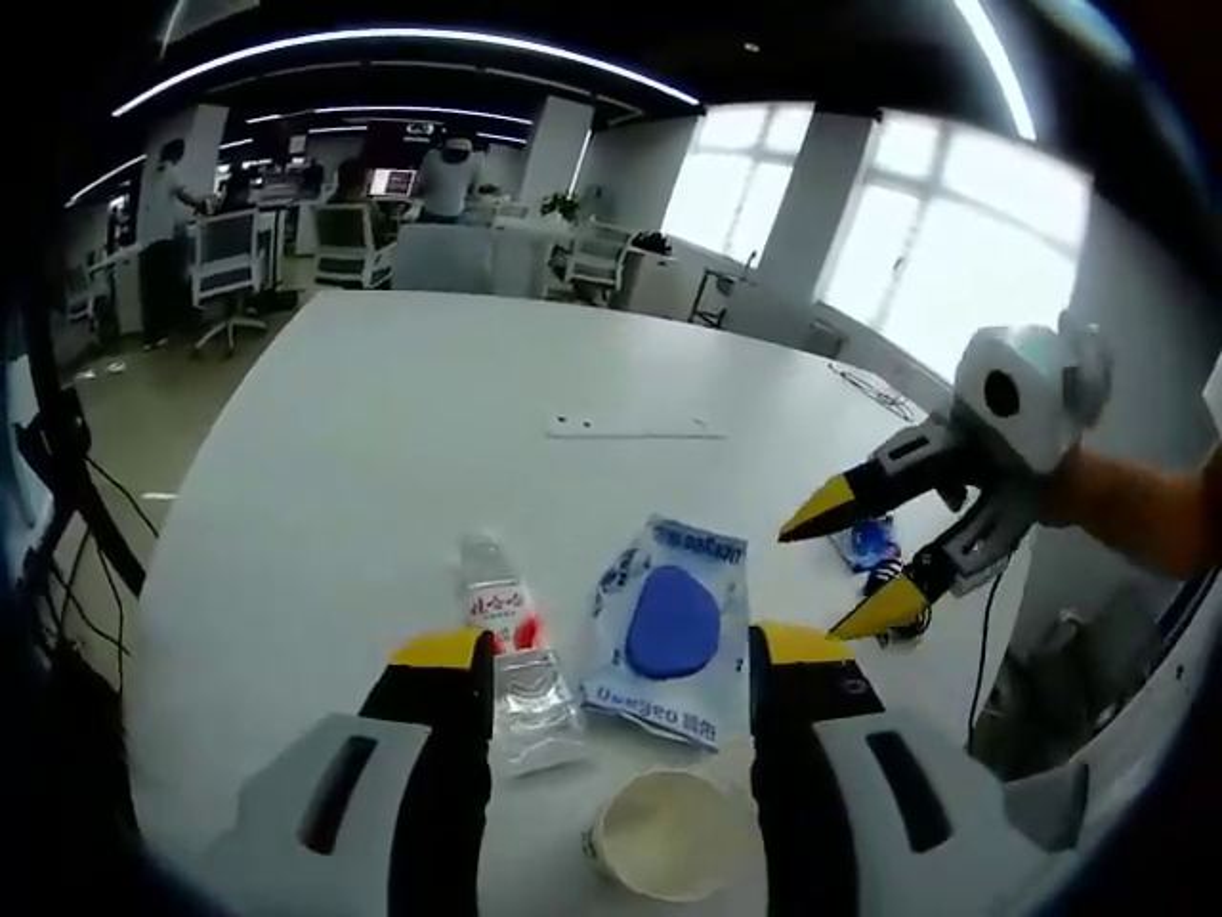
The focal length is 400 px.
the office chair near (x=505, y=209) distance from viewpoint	3.492m
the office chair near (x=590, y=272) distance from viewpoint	3.061m
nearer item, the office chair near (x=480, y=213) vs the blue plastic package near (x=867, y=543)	the blue plastic package
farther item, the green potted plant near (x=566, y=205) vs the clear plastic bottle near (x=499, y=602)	the green potted plant
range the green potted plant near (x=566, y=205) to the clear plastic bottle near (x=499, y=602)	3.564m
